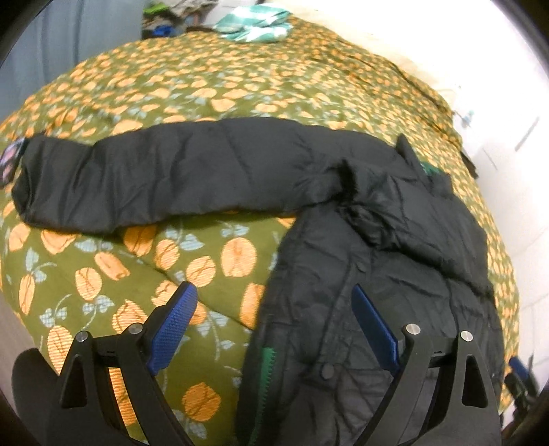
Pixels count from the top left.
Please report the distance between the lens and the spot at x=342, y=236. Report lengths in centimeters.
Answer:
20.9
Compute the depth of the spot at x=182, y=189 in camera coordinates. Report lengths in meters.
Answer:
0.177
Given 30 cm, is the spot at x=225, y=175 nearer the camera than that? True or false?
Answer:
true
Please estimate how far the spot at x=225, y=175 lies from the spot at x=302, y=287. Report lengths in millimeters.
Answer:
125
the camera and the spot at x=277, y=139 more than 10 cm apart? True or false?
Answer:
true
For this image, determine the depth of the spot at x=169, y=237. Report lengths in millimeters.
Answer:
175
